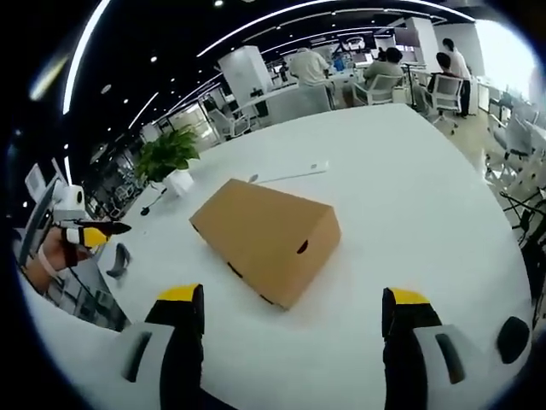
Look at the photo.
- Need the closer of the green plant at (167, 154) and the box at (275, 237) to the camera.
= box
- Determine whether the box at (275, 237) is wider than 70 mm.
= yep
